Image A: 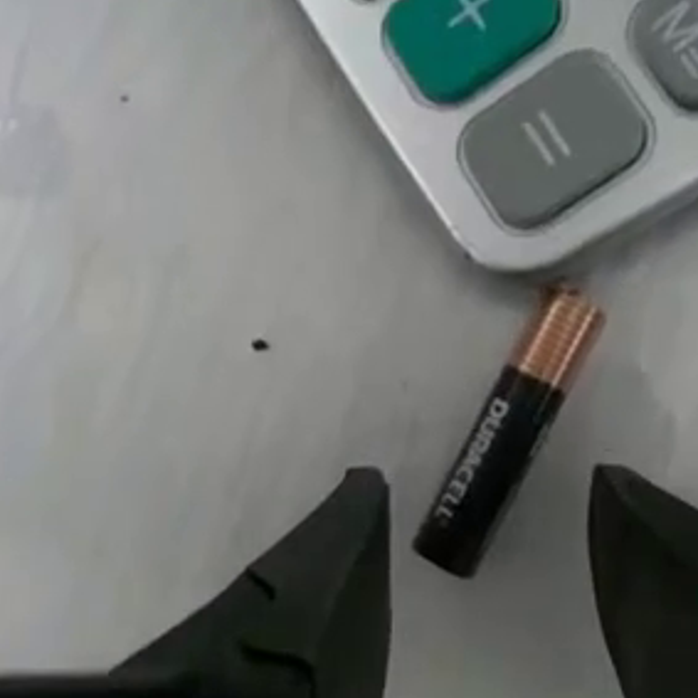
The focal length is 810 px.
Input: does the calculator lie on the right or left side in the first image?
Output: Right.
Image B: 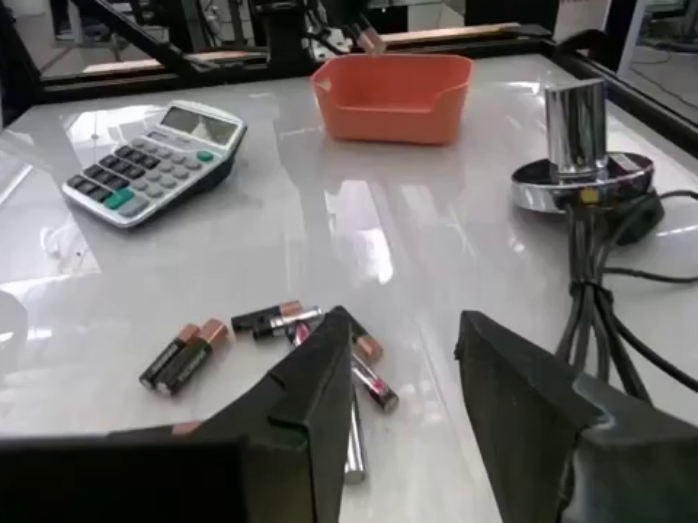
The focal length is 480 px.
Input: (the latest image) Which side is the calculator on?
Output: Left.
